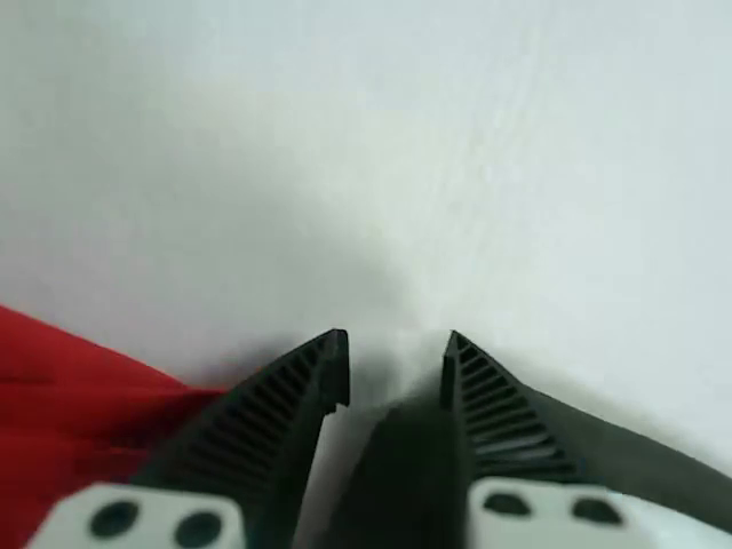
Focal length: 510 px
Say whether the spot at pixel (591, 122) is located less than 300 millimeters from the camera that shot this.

yes

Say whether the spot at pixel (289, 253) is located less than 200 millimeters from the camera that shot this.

yes

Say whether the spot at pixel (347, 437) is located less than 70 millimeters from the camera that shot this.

no

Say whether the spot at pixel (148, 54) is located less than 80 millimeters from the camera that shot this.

no

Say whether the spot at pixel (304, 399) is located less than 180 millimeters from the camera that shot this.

yes

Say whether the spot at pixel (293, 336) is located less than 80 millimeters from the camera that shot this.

no

